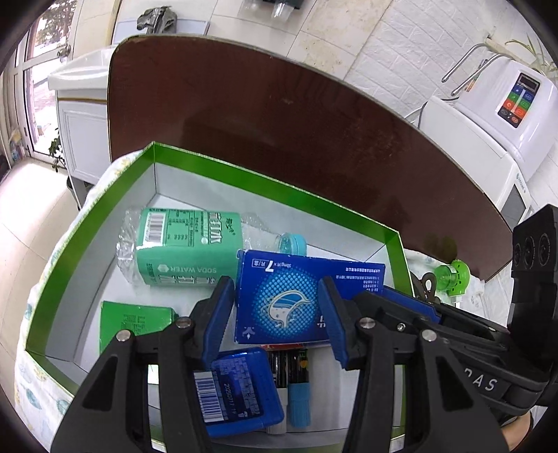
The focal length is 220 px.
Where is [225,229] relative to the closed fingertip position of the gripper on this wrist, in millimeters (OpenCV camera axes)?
(-37, -34, 13)

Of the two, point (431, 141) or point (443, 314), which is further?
point (431, 141)

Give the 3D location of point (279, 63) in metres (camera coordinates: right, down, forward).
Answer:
(0.000, -0.122, 0.124)

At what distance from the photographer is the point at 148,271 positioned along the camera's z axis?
0.121 meters

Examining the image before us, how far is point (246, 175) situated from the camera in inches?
6.47

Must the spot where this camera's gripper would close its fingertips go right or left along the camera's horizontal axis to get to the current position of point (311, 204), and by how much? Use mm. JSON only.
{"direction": "right", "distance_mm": 27}

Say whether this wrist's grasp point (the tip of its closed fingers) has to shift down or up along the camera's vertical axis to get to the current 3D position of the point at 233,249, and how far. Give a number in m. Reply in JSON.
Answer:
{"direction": "up", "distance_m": 0.021}

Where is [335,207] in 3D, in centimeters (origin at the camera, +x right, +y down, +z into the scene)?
(4.9, -1.8, 18.4)

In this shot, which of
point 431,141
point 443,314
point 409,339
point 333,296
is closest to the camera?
point 409,339

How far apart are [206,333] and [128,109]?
0.198m

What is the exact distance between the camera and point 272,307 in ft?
0.378

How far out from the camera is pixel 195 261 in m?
0.129

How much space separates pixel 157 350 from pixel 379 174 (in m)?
0.222

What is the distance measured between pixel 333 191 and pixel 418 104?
656 mm

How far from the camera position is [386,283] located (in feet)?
0.698

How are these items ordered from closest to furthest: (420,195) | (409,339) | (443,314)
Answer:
(409,339) → (443,314) → (420,195)

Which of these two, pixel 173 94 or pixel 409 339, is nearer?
pixel 409 339

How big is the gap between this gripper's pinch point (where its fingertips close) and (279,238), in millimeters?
82

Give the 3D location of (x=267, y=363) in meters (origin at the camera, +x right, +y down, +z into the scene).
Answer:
(-0.007, 0.079, 0.107)

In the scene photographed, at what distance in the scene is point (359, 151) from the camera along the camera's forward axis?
7.02 inches

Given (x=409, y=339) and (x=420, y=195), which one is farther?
(x=420, y=195)

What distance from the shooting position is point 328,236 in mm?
212

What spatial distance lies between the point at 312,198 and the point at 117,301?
0.595 ft

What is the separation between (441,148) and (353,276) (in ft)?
0.554

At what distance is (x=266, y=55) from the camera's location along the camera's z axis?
11.9 centimetres

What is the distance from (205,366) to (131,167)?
155mm

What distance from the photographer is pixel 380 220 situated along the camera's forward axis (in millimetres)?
244
